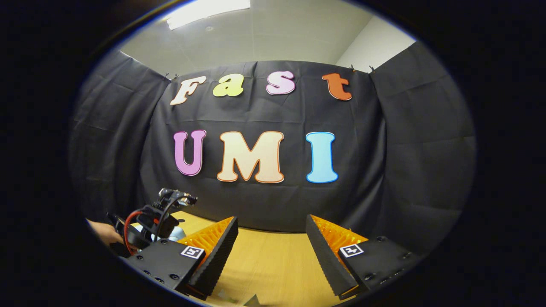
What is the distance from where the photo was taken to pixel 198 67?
1857mm

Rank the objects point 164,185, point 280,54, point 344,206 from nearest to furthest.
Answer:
point 344,206 → point 164,185 → point 280,54

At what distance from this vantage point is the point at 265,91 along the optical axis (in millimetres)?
787

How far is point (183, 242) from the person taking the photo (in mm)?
73

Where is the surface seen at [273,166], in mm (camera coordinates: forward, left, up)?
(705, -3, -54)

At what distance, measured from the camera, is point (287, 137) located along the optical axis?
0.731 meters

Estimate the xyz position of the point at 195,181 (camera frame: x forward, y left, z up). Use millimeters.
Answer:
(715, 472, -168)

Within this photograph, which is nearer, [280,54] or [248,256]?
[248,256]

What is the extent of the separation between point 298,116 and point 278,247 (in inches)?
31.52

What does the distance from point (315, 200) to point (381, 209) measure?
481mm

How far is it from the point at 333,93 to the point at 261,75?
513 millimetres

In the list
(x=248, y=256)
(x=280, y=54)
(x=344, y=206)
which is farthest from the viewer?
(x=280, y=54)

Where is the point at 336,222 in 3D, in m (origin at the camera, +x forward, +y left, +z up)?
(0.654, -0.373, -0.434)

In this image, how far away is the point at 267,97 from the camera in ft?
2.563

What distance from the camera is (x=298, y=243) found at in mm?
549

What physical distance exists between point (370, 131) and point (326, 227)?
811mm

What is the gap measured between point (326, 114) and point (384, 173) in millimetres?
559

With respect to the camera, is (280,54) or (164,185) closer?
(164,185)

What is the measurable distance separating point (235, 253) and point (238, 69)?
51.77 inches

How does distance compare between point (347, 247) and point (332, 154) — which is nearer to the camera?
point (347, 247)

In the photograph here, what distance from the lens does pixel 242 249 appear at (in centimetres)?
47.6

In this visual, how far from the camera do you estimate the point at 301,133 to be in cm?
72.5

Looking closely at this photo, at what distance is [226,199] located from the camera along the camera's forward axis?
703mm
